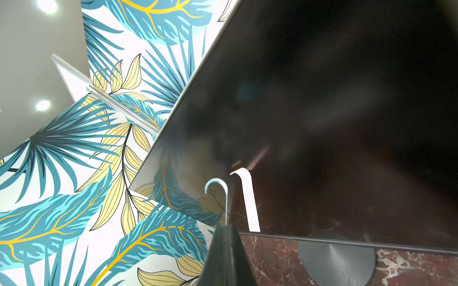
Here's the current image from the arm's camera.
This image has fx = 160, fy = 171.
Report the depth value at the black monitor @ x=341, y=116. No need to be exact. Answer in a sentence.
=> The camera depth at the black monitor @ x=341, y=116 is 10 cm.
